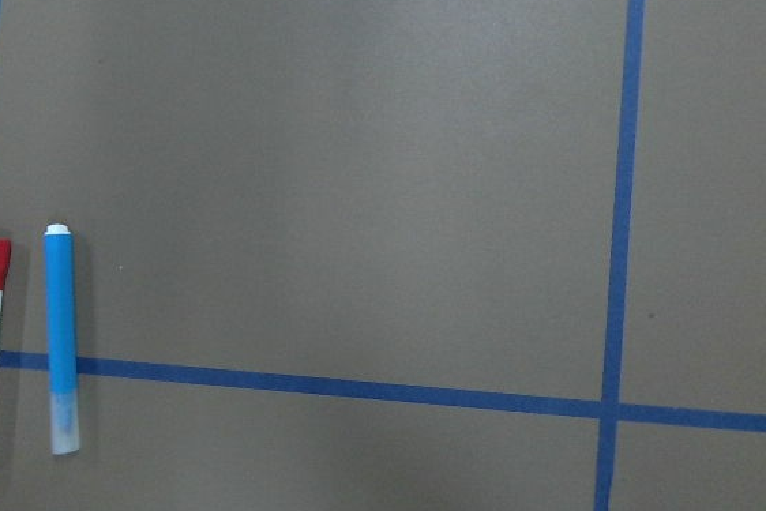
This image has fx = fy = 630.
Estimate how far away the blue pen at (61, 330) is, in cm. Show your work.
Physical size ≈ 13.4 cm
Edges: (57, 224), (66, 452)
Size in pixels = √((66 - 57)² + (452 - 224)²) = 228 px
Distance from the camera = focal length × physical size / size in pixels = 630 × 13.4 / 228 = 37.0 cm
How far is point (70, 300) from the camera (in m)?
0.374
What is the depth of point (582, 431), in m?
0.365
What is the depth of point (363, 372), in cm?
37.2
